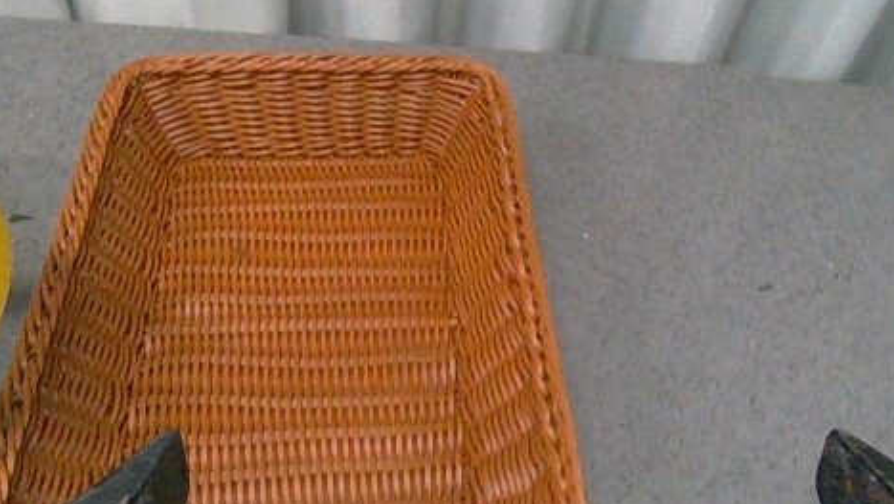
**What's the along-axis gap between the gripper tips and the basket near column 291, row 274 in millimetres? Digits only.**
304

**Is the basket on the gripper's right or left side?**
left

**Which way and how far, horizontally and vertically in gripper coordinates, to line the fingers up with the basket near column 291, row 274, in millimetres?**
left by 86; down by 147

